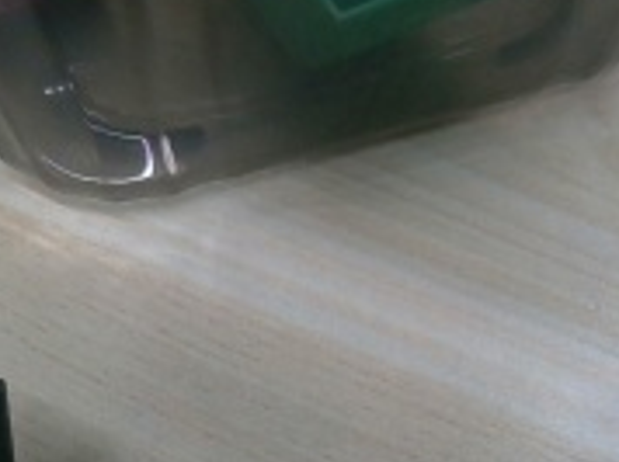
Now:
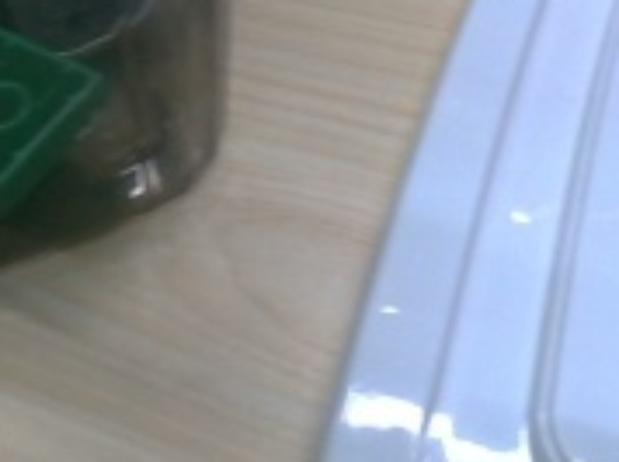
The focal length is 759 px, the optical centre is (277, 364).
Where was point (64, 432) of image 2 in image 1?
[516, 334]
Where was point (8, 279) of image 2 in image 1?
[404, 147]
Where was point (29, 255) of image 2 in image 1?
[425, 122]
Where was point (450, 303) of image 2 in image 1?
out of view
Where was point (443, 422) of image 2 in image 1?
out of view
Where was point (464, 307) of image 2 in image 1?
out of view
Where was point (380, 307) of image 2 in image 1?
out of view
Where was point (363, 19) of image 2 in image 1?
out of view
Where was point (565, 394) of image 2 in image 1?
out of view
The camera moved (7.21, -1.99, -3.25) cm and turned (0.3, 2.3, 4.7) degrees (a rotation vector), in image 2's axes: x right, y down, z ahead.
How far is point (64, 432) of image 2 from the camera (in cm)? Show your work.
Same point in image 1: (516, 334)
Lens distortion: small
With the camera's turn undone = (516, 334) rotated by (-0.3, -2.3, -4.7) degrees = (480, 320)
Shift in x = 480 - 64 = 416 px
Pixels from centre = 480 - 277 = 203 px
Depth = (focal length × move right - pixels from centre × move ahead) / shift = (759 × 7.21 - 203 × (-3.25)) / 416 = (5472.39 - (-659.75)) / 416 = 6132.14 / 416 = 14.7 cm
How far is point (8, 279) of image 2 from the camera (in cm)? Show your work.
Same point in image 1: (404, 147)
Lens distortion: small
With the camera's turn undone = (404, 147) rotated by (-0.3, -2.3, -4.7) degrees = (355, 144)
Shift in x = 355 - 8 = 347 px
Pixels from centre = 355 - 277 = 78 px
Depth = (focal length × move right - pixels from centre × move ahead) / shift = (759 × 7.21 - 78 × (-3.25)) / 347 = (5472.39 - (-253.5)) / 347 = 5725.89 / 347 = 16.5 cm
